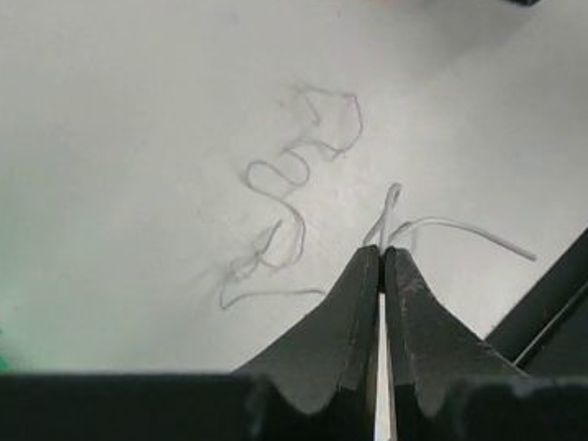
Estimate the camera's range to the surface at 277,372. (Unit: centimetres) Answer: Roughly 7.9 cm
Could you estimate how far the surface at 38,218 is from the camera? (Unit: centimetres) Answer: Roughly 44.2 cm
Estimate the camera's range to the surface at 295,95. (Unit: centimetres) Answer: Roughly 47.3 cm
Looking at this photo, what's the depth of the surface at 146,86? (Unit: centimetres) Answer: Roughly 45.9 cm
